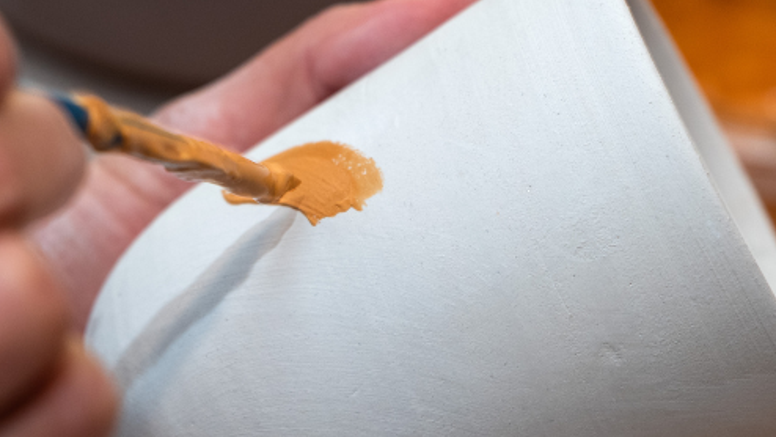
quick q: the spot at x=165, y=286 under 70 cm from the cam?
yes
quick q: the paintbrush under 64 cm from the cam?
yes
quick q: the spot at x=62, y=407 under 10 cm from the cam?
no
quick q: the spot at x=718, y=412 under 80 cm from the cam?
yes
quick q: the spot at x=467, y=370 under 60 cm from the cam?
yes
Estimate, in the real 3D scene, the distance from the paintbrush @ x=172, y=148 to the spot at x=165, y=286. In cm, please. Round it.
5
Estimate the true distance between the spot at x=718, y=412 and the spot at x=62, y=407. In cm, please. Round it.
11
